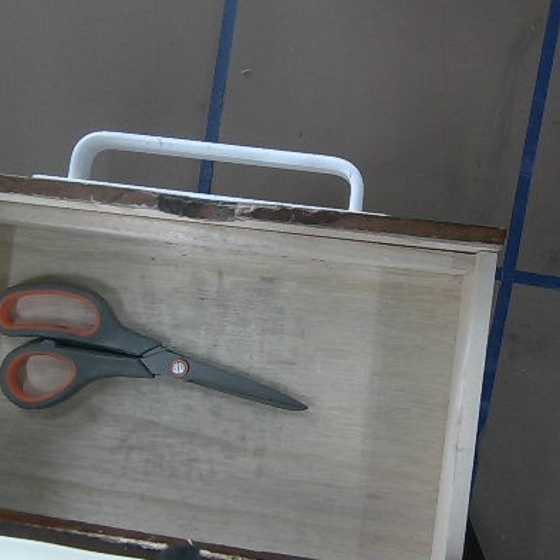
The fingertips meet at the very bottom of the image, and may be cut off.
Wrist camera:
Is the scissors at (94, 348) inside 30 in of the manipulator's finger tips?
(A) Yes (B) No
A

